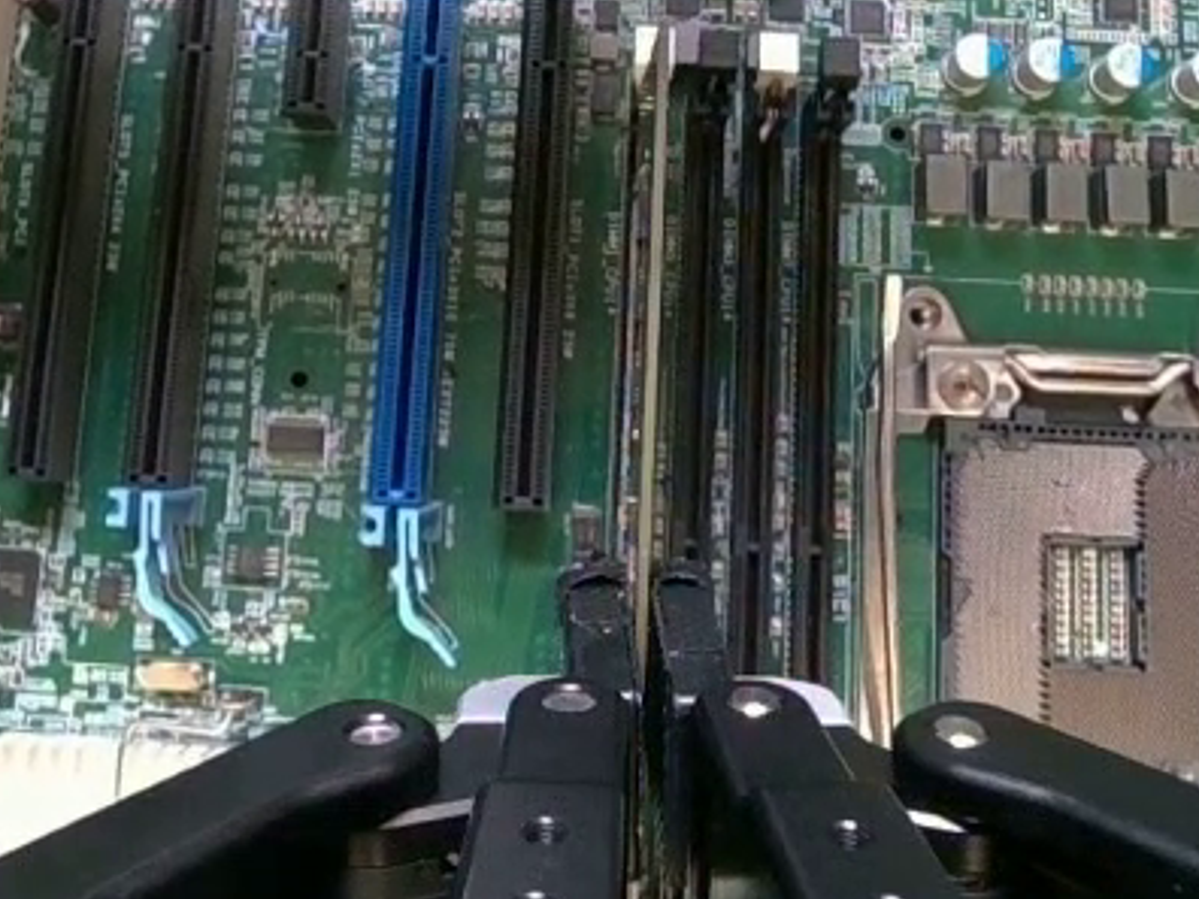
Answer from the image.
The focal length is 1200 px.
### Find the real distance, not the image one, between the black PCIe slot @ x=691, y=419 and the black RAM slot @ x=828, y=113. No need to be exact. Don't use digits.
fifty-five millimetres

